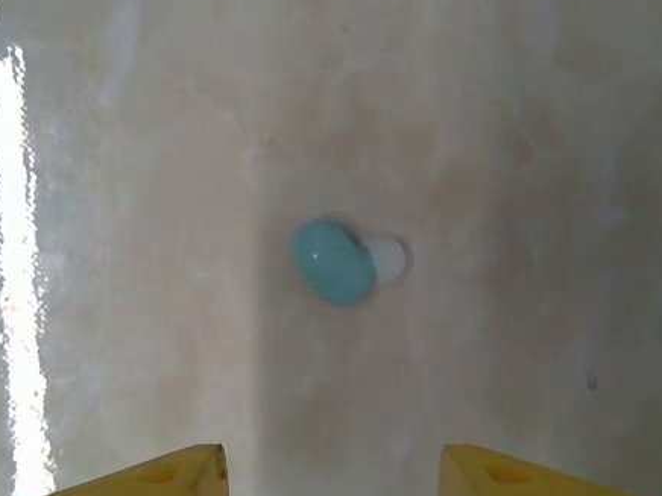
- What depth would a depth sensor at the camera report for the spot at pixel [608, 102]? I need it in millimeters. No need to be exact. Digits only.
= 150
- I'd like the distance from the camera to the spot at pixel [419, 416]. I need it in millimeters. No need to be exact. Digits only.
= 155
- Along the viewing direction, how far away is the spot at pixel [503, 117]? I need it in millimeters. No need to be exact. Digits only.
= 147
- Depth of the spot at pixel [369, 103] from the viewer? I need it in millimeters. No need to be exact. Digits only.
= 143
